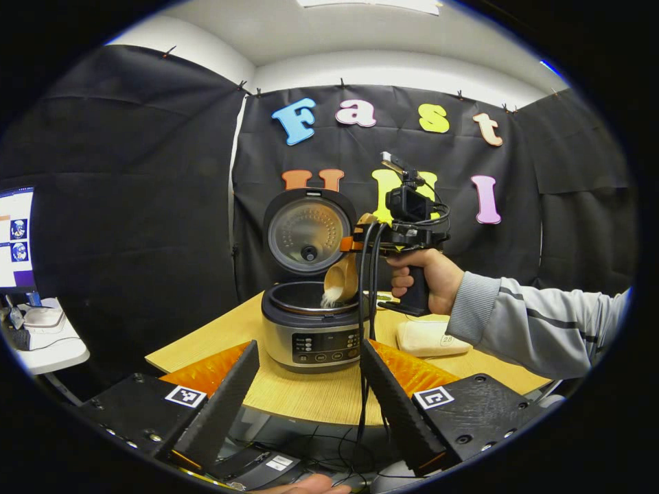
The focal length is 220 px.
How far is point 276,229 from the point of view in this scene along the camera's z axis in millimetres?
485

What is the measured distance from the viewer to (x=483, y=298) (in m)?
0.20

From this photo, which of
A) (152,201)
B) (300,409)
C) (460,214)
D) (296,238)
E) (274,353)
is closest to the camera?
(300,409)

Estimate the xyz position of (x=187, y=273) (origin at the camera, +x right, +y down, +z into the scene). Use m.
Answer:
(-0.659, 0.139, 0.857)

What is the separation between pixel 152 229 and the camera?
67.8 centimetres

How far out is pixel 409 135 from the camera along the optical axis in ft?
3.21

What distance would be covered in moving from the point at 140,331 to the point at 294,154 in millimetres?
1243

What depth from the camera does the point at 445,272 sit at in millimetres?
246

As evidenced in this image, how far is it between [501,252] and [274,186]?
1242 mm

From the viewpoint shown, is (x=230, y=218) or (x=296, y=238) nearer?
(x=296, y=238)

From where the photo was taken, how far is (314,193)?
46.0cm

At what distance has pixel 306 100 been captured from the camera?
1027 millimetres

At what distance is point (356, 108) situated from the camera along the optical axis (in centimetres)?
100.4

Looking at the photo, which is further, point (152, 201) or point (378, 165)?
point (378, 165)

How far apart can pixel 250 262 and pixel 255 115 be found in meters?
1.00

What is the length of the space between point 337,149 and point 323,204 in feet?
2.41

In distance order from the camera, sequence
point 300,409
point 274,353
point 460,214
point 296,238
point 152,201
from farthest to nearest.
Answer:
point 460,214
point 152,201
point 296,238
point 274,353
point 300,409

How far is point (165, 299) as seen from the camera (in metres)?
0.74

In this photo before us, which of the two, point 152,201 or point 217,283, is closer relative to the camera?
point 152,201

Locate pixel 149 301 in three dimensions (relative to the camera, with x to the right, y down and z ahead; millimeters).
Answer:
(-752, 261, 662)

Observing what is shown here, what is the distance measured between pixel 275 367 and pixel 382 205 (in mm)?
916

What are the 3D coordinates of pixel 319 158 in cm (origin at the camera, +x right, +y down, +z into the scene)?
(-4.7, -52.2, 105.9)

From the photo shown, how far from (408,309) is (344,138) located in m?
1.07
